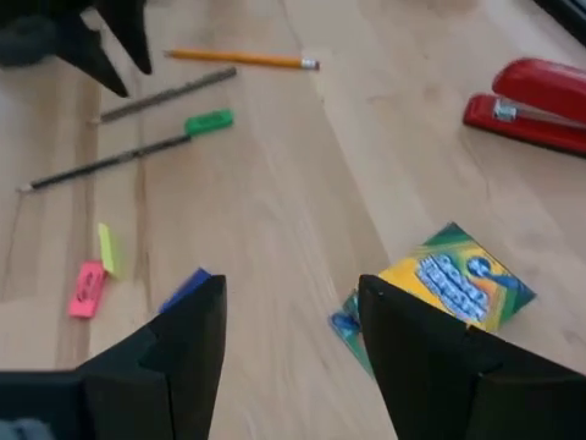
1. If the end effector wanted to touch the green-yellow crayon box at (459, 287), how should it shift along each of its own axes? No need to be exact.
13 cm right, 8 cm down, 14 cm forward
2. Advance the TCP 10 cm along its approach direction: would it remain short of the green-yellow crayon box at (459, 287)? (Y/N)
Y
